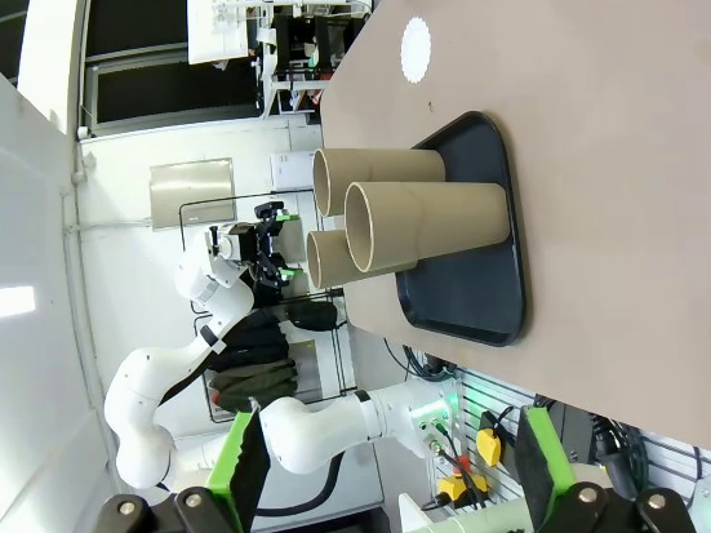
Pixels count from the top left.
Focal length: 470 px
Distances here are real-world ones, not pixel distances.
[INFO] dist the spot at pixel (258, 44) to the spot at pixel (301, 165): 1.42 metres.
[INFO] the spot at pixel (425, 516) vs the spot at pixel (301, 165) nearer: The spot at pixel (425, 516).
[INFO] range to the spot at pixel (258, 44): 3.07 metres.
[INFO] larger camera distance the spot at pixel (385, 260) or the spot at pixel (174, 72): The spot at pixel (174, 72).
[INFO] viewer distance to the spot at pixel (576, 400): 0.40 metres.
